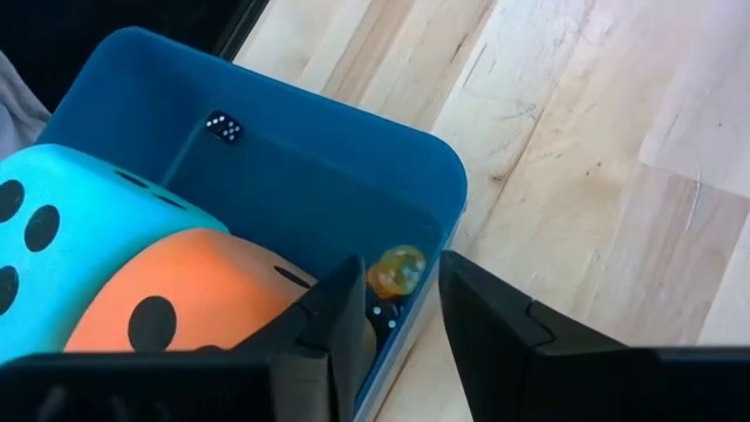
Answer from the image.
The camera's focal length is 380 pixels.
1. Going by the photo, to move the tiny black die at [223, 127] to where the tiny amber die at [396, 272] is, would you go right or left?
Right.
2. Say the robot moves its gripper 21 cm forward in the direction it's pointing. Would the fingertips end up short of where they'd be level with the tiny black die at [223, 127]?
No.
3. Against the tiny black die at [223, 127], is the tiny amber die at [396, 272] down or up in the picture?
Down.
